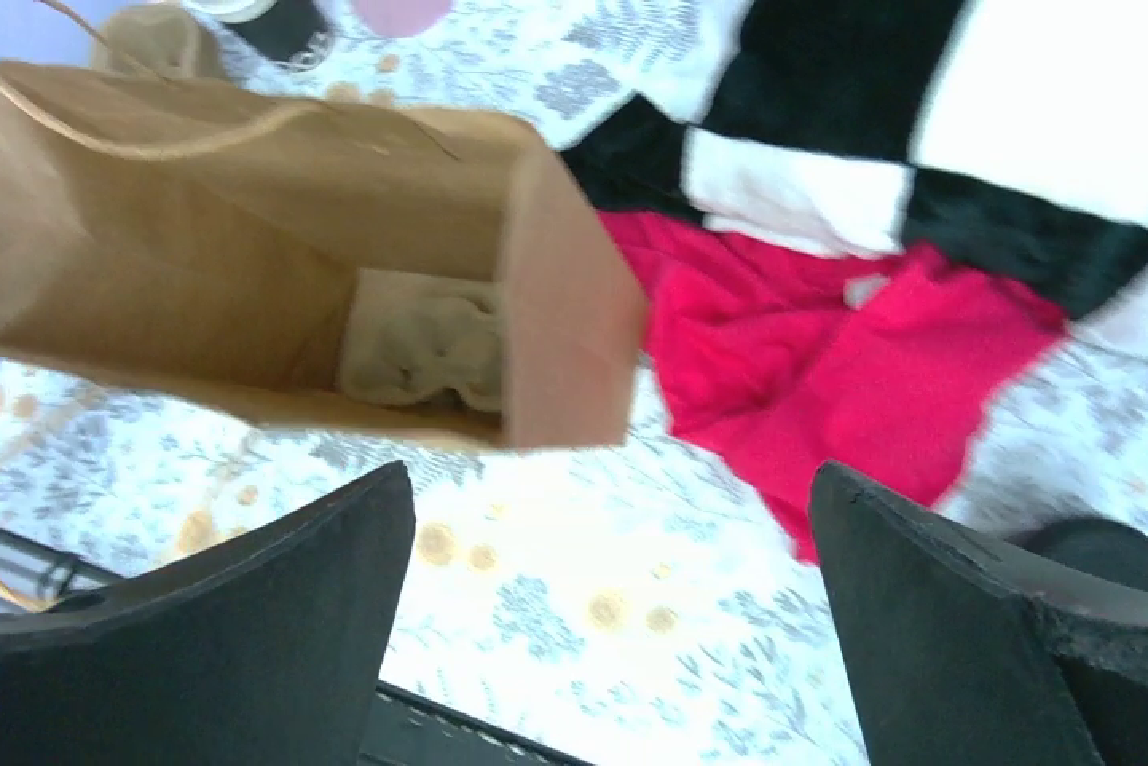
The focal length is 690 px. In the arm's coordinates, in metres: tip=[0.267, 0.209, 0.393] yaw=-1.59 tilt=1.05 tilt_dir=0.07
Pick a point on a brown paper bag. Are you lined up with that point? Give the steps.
Brown paper bag: pixel (172, 211)
Going straight down, the gripper lands at: (693, 501)
Gap right in the image ≈ -0.280 m
Gap up in the image ≈ 0.159 m
Image right, in the arm's axes = (cos(yaw), sin(yaw)) = (cos(-1.59), sin(-1.59)) = (-0.019, -1.000)
Image up, in the arm's axes = (-sin(yaw), cos(yaw)) = (1.000, -0.019)
Move = gap right · image right + gap up · image up = -0.280 · (-0.019, -1.000) + 0.159 · (1.000, -0.019) = (0.164, 0.277) m
Goal = tip + move = (0.267, 0.209) + (0.164, 0.277) = (0.431, 0.486) m
Length of the move = √(0.164² + 0.277²) = 0.322 m
Lined up (within 0.02 m)? 0.322 ≥ 0.02, so no
